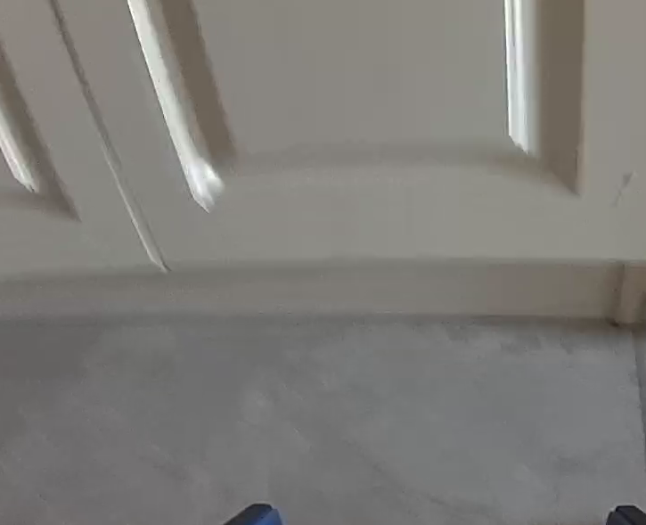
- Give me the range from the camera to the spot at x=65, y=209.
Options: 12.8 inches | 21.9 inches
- 21.9 inches
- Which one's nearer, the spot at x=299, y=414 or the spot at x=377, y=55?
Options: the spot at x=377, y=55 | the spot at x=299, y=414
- the spot at x=377, y=55
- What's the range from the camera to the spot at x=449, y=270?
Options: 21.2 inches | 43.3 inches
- 21.2 inches
